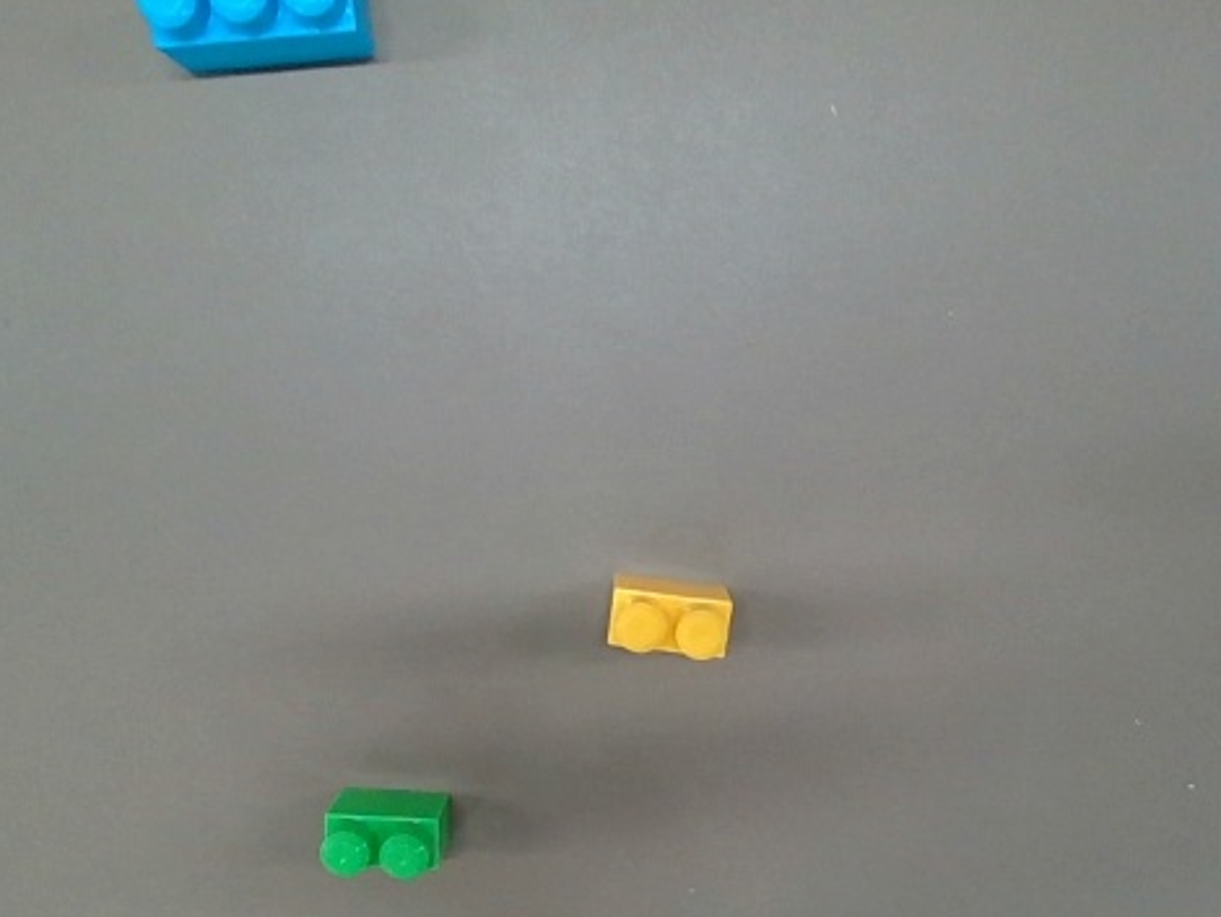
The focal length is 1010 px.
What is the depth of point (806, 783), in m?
0.586
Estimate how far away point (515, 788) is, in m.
0.584
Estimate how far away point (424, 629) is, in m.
0.561
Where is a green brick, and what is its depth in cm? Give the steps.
Location: (393, 829)
Edges: (326, 831), (448, 836)
Apparent size = √((448 - 326)² + (836 - 831)²) = 122 px
Physical size ≈ 6.6 cm
Depth = focal length × physical size / apparent size = 1010 × 6.6 / 122 = 54.6 cm
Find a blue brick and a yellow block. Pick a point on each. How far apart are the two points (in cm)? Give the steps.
Blue brick: pixel (222, 24), depth ≈ 45.9 cm
Yellow block: pixel (658, 616), depth ≈ 51.2 cm
Gap in the image plane ≈ 34.0 cm
Depth gap = 51.2 - 45.9 = 5.3 cm
Total distance = √(gap in the image plane² + depth gap²) = √(34.0² + 5.3²) = 34.4 cm
